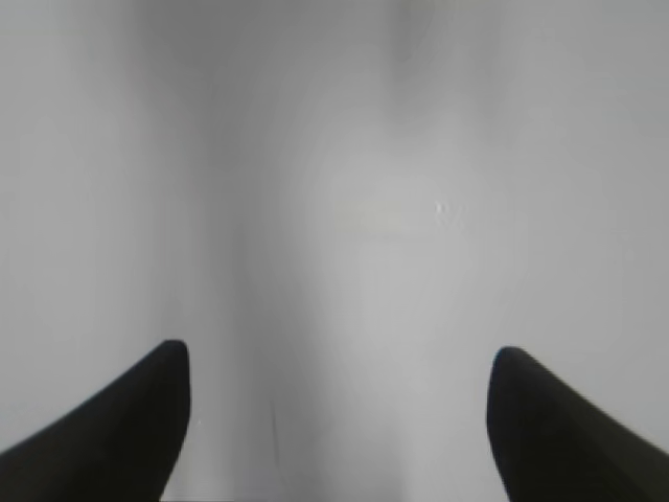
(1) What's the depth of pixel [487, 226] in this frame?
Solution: That's 0.242 m.
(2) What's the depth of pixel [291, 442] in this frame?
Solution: That's 0.291 m.
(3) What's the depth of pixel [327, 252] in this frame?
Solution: That's 0.250 m.
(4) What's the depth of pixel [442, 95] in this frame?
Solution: That's 0.222 m.
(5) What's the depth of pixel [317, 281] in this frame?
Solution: That's 0.256 m.
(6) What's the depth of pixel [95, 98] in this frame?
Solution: That's 0.230 m.
